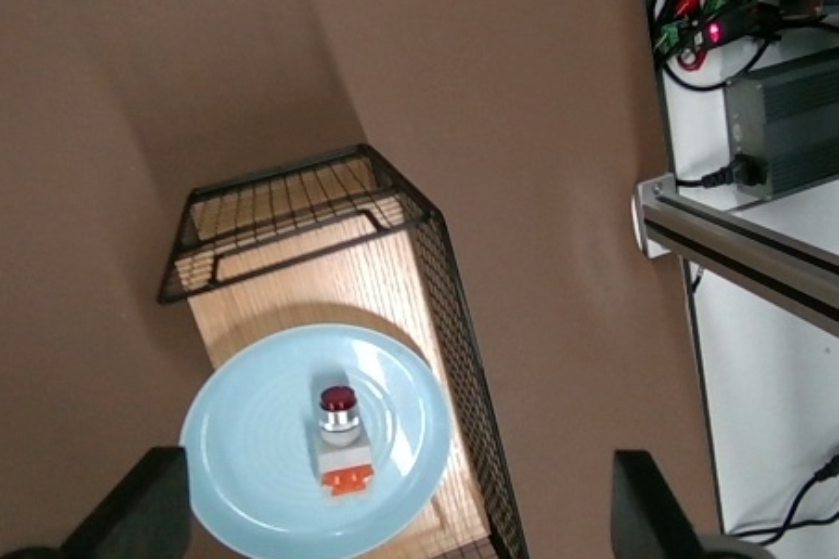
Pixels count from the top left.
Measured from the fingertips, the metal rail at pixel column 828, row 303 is 0.408 m away.
